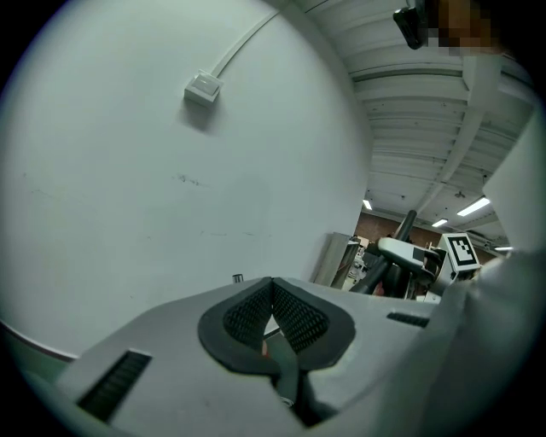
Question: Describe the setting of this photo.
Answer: It is an indoor workspace with a plain white wall and a ribbed ceiling with strip lights.

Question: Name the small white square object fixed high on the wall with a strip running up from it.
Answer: A wall switch or junction box

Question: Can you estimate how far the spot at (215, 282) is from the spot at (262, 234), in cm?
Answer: 28.0 centimetres

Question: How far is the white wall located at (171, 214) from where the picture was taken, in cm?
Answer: 31.6 centimetres

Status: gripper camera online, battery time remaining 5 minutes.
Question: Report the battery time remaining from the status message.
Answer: 5 minutes

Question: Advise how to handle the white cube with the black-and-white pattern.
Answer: Keep its patterned faces clean and uncovered

